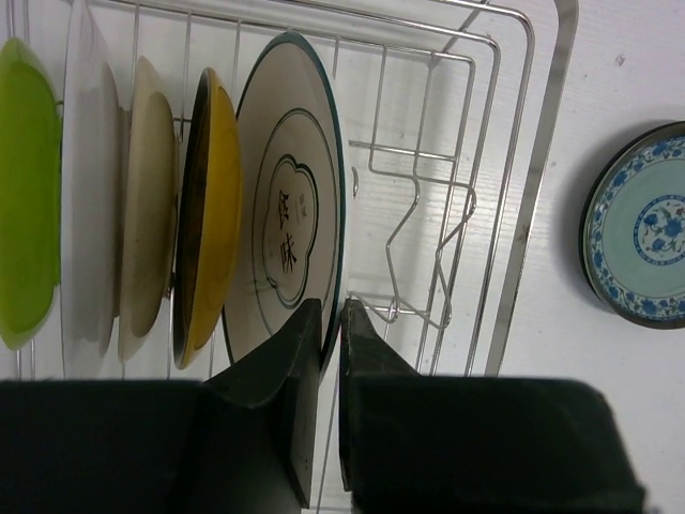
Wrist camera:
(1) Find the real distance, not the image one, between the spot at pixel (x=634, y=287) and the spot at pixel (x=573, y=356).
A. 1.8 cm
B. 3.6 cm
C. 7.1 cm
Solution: C. 7.1 cm
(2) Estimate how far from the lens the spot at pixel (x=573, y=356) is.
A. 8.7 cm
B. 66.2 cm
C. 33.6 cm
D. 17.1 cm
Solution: C. 33.6 cm
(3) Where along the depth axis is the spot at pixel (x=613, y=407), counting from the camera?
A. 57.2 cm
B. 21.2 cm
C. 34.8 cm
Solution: C. 34.8 cm
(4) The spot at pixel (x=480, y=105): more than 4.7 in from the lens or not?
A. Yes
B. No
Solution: A. Yes
